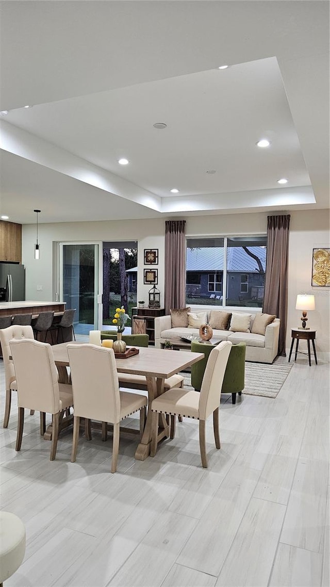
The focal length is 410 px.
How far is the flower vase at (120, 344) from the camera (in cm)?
360.0
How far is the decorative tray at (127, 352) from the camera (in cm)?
363.9
